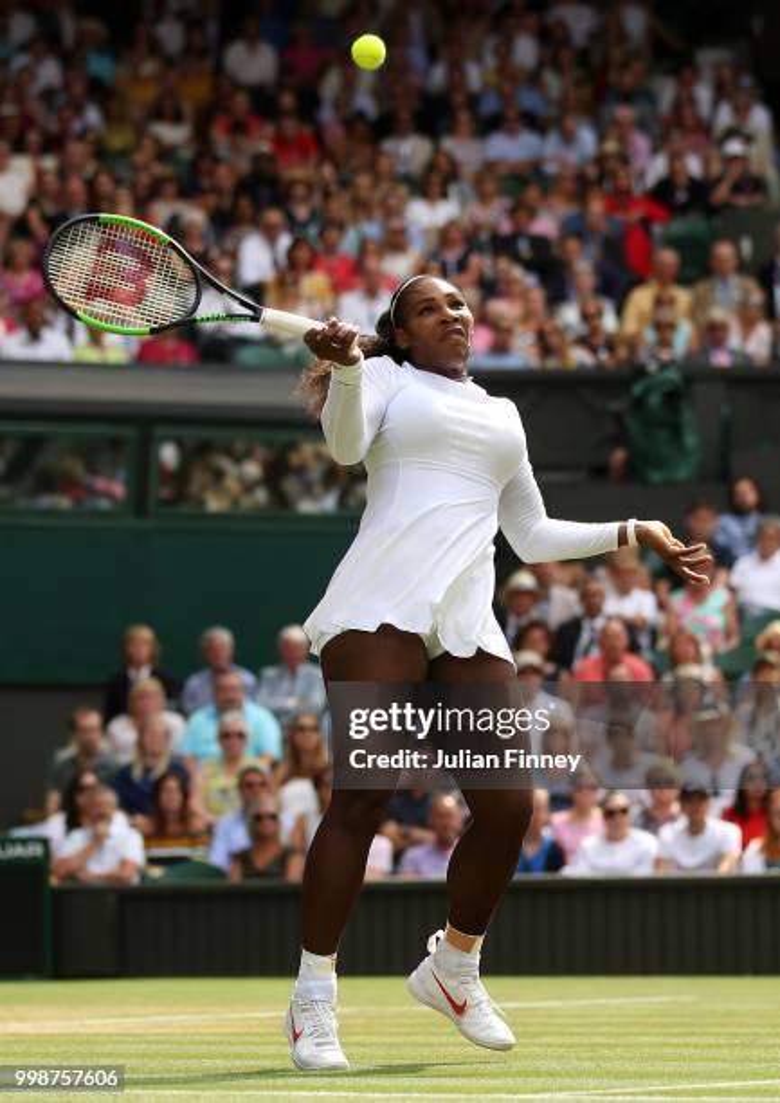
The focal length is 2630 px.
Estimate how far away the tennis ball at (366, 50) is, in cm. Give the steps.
Endpoints: (368, 32), (368, 72)
Real size ≈ 16.6 cm
Size in the image = 72 - 32 = 40 px
Distance from the camera = focal length * real size / size in the image = 2630 * 16.6 / 40 = 1091.5 cm
